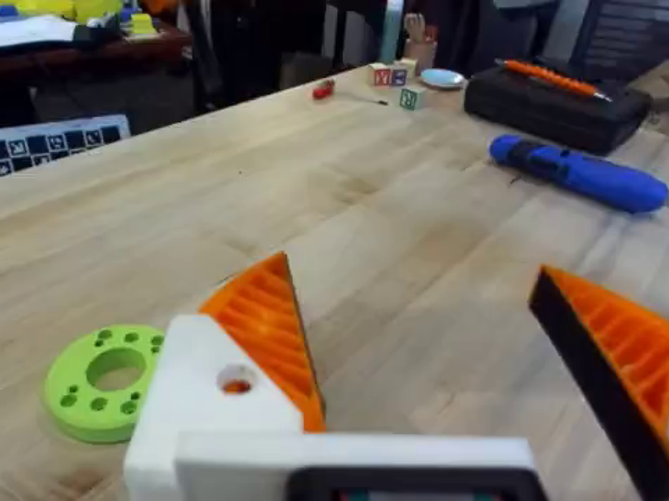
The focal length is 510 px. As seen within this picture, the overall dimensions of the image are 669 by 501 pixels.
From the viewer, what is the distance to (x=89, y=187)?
0.556 m

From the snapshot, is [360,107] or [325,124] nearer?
[325,124]

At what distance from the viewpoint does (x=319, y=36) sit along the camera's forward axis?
2957 millimetres

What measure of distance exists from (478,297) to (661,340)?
33.9cm

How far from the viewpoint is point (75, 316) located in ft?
1.289

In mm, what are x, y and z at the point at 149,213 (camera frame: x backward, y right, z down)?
(-525, -195, -39)

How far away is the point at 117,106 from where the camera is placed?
294.9 cm

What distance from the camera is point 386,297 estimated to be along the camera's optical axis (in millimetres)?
450

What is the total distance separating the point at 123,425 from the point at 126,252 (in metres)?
0.207

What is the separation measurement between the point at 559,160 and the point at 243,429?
63.5 cm

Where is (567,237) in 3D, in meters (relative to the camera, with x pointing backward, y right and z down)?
(-0.562, 0.249, -0.014)

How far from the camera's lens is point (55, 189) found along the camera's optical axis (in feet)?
1.785

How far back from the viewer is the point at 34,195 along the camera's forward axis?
53.2cm

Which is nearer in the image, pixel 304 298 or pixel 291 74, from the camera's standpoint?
pixel 304 298

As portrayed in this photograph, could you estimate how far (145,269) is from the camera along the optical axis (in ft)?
1.472

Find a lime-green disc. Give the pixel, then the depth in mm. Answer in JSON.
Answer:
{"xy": [108, 383], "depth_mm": 342}

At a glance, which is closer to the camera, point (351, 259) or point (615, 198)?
point (351, 259)

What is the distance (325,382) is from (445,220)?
269mm
